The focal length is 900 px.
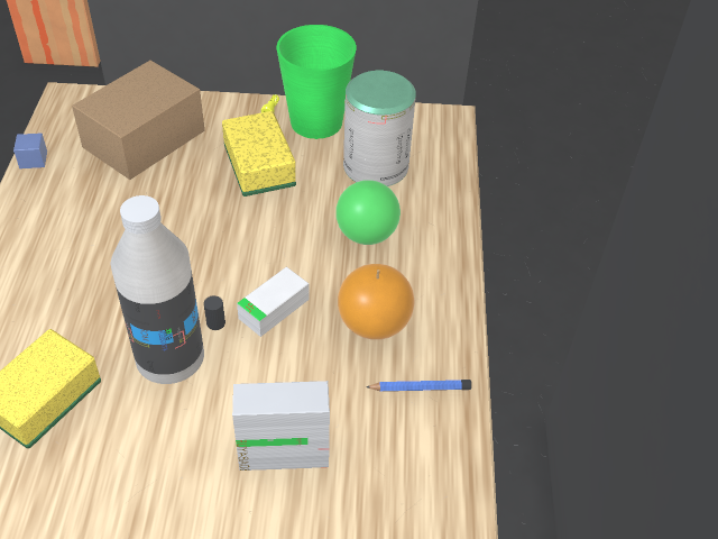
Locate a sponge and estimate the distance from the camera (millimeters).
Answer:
[38,387], 763 millimeters

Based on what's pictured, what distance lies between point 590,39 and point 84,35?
1335 millimetres

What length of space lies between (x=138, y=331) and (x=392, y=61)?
708mm

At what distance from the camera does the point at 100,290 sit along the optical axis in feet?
2.911

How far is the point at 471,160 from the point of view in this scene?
103.7cm

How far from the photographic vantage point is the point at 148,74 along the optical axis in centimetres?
102.4

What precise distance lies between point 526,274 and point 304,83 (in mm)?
999

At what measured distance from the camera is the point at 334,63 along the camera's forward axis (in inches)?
41.18

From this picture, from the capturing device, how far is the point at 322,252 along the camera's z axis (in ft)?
3.058

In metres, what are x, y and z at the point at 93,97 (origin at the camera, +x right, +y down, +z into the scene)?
(-0.296, -0.192, 0.994)

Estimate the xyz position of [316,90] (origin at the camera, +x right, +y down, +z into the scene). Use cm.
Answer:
(-4.7, -19.8, 98.9)

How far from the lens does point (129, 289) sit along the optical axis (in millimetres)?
720

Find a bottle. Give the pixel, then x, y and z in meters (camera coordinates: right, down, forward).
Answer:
(157, 294), at (-0.163, 0.020, 0.724)

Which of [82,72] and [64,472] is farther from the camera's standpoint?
[82,72]

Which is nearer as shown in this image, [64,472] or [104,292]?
[64,472]

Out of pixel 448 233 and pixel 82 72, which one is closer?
pixel 448 233

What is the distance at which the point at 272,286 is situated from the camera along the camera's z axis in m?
0.864

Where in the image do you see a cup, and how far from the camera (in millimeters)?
[315, 87], 985 millimeters

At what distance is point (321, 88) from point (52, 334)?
395 mm

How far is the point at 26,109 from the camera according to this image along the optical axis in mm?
2178
